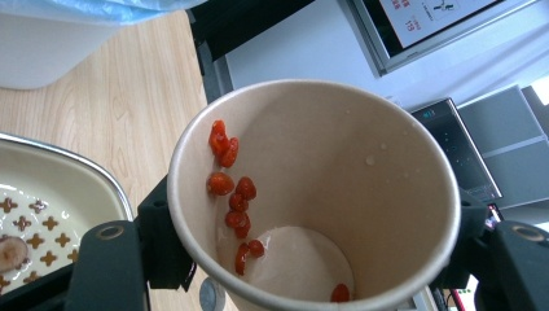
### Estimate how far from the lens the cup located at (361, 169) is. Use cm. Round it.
Roughly 10 centimeters

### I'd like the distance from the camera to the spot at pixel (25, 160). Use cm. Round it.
Roughly 14 centimeters

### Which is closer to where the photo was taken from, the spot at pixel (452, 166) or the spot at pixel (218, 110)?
The spot at pixel (218, 110)

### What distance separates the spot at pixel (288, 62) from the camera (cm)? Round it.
Roughly 162 centimeters

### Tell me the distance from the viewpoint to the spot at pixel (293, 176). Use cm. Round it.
Roughly 13 centimeters

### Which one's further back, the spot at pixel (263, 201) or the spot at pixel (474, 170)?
The spot at pixel (474, 170)

